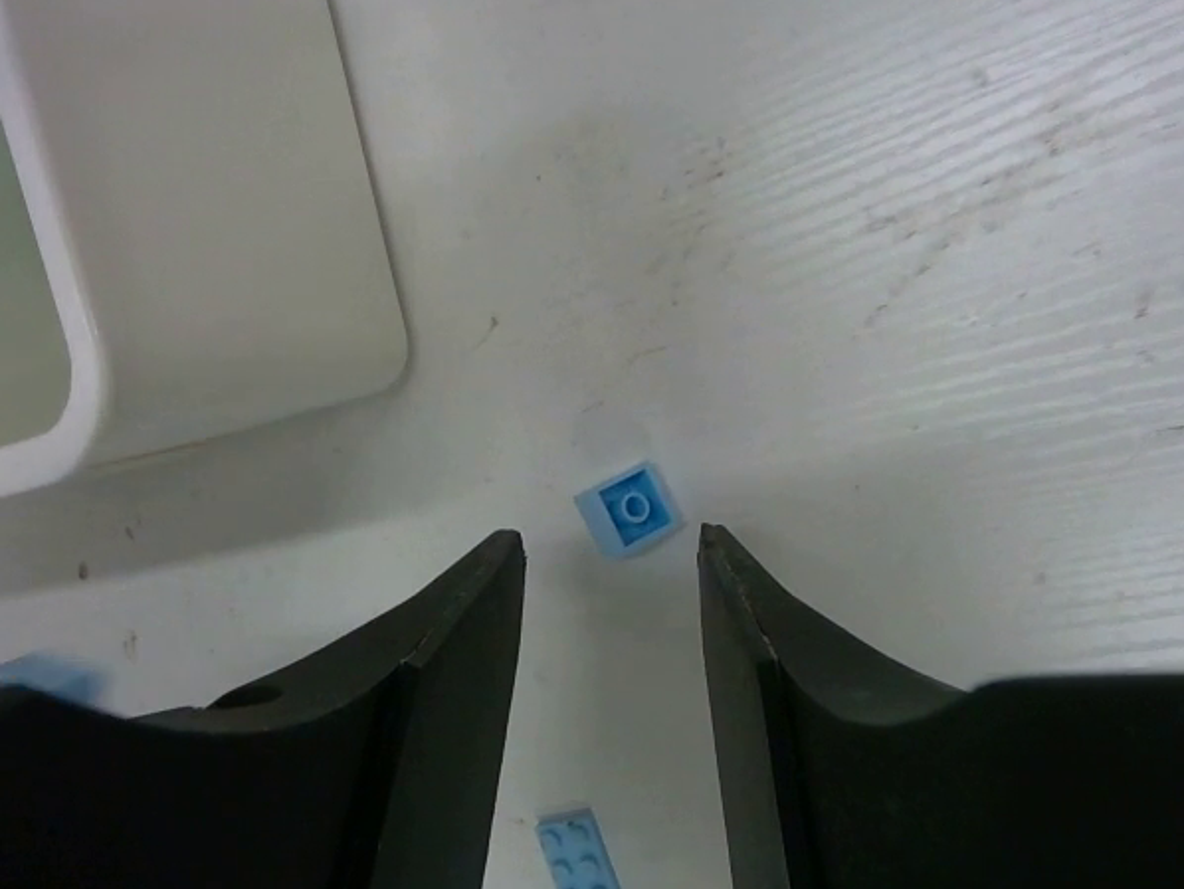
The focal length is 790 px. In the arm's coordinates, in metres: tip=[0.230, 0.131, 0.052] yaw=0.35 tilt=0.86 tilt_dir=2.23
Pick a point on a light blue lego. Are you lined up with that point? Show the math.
Light blue lego: pixel (583, 872)
Where the gripper would land if lowered vertically: (640, 528)
Gap right in the image ≈ -0.021 m
Gap up in the image ≈ -0.090 m
Image right, in the arm's axes = (cos(yaw), sin(yaw)) = (cos(0.35), sin(0.35)) = (0.939, 0.343)
Image up, in the arm's axes = (-sin(yaw), cos(yaw)) = (-0.343, 0.939)
Move = gap right × image right + gap up × image up = -0.021 × (0.939, 0.343) + (-0.090) × (-0.343, 0.939) = (0.011, -0.092) m
New position = tip + move = (0.230, 0.131) + (0.011, -0.092) = (0.241, 0.039) m
Distance to move = √(0.011² + (-0.092)²) = 0.093 m
Lined up (within 0.02 m)? 0.093 ≥ 0.02, so no
